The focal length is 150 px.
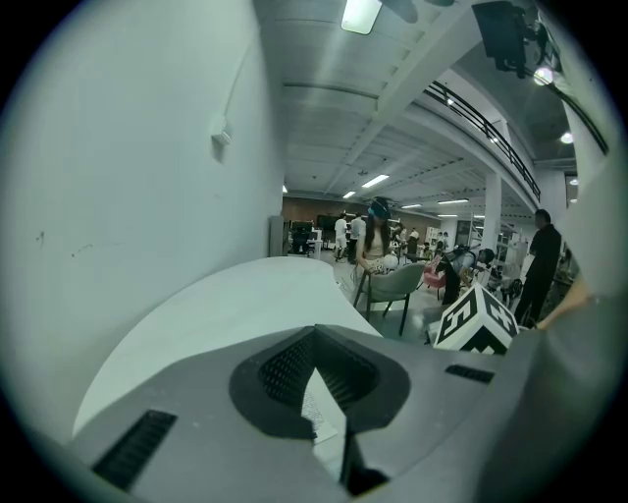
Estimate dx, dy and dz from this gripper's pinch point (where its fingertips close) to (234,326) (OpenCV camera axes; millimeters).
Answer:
(-179, 107, 172)

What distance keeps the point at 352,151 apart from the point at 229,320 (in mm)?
3227

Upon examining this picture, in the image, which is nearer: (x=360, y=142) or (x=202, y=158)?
(x=202, y=158)

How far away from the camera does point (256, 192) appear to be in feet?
3.354

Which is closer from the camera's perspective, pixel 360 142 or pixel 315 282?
pixel 315 282

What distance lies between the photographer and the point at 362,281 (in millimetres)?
1300

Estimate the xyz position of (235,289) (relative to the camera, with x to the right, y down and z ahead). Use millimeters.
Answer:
(-251, 119, 448)

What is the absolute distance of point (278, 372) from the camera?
0.062 meters

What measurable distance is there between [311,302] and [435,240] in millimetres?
5094

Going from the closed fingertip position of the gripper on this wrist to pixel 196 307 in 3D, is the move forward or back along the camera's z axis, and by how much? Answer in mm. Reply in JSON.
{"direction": "forward", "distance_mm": 205}

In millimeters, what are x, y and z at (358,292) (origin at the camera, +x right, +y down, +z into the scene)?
(438, 374, 1354)

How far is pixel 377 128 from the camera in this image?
5.078 ft

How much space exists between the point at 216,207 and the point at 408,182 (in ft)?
15.092

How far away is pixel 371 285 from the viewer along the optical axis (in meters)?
1.171

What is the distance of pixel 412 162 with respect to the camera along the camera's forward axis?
2.574 m

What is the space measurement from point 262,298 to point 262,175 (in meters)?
1.073

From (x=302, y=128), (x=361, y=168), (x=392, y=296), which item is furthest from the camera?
(x=361, y=168)

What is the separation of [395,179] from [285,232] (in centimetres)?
379.9

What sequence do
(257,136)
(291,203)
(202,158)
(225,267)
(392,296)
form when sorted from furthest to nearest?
1. (291,203)
2. (392,296)
3. (257,136)
4. (225,267)
5. (202,158)

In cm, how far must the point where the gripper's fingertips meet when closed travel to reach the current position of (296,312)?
28.4

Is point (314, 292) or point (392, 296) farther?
point (392, 296)

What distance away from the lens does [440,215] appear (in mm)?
3868

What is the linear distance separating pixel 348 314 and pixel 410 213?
193.74 inches

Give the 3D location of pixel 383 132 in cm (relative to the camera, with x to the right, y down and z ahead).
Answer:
(112.6, -193.5, 184.6)

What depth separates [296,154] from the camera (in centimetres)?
292.3

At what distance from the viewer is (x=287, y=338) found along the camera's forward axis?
0.079m

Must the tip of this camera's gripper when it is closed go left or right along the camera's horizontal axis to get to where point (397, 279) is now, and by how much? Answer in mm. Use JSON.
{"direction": "right", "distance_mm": 634}
